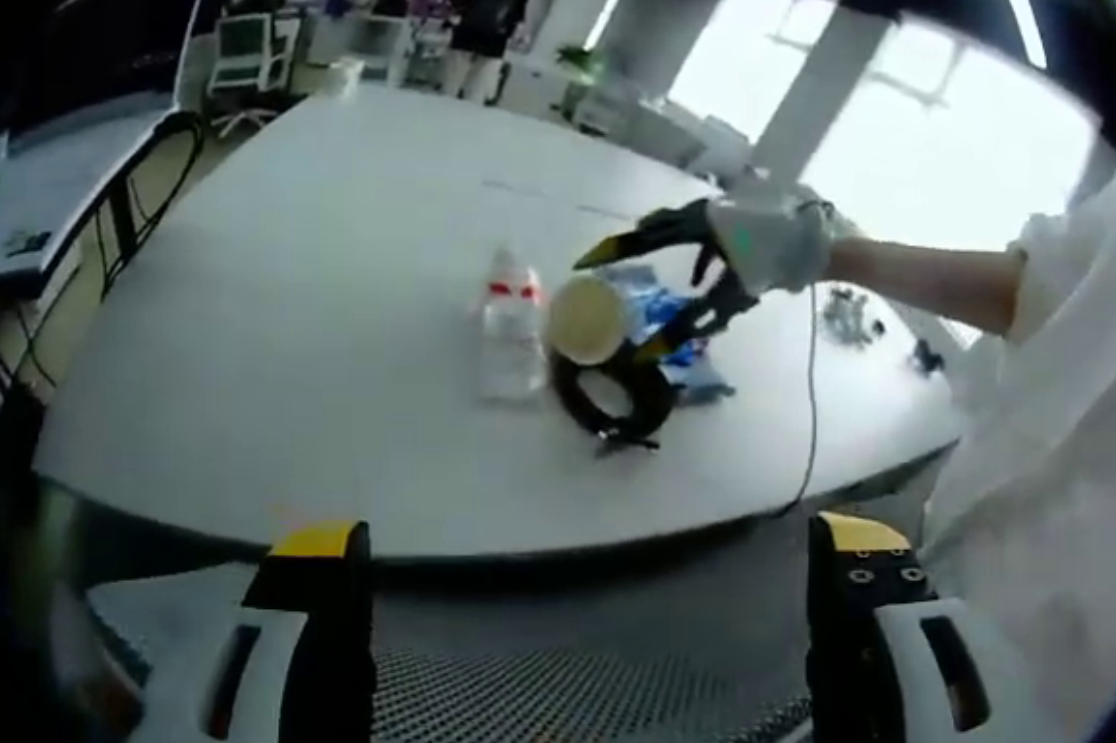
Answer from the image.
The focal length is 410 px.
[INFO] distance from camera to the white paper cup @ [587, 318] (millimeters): 344
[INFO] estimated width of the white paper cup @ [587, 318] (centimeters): 7.0
